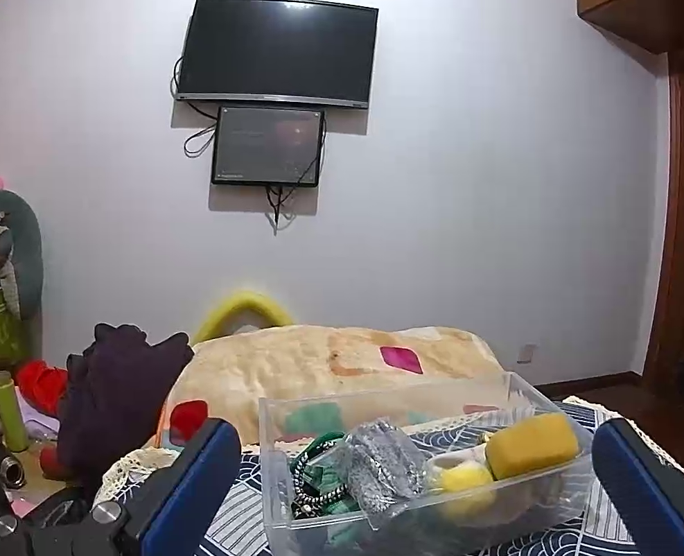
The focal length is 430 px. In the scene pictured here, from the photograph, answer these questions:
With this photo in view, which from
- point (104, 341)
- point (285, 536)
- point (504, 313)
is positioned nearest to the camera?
point (285, 536)

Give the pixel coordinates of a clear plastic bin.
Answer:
(306, 554)

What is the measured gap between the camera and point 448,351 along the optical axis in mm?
948

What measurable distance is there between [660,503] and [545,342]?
2.106 m

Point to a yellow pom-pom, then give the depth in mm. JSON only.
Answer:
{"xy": [463, 479], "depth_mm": 256}

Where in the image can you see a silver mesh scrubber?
(384, 470)

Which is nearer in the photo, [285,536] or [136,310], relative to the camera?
[285,536]

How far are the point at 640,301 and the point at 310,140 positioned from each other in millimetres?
2000

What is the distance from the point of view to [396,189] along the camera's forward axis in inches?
65.54

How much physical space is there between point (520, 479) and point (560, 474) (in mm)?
37

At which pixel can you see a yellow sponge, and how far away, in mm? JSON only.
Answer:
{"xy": [530, 444], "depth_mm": 255}

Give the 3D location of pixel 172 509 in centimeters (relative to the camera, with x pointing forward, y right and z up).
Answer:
(7.8, -3.9, -4.9)

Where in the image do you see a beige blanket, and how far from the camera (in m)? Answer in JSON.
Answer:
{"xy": [335, 362], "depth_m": 0.833}

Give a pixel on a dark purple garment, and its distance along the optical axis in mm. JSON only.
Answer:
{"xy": [111, 386], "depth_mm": 687}

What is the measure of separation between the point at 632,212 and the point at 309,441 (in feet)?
7.431

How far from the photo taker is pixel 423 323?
178.2cm

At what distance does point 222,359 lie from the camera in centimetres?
82.3

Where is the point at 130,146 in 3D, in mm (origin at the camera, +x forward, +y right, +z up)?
(1447, -829, 502)

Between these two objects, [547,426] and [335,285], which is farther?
[335,285]

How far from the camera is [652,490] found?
65 millimetres

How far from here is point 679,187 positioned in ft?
5.789

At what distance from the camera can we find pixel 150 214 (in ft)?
4.942

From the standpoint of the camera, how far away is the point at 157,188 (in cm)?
149.6
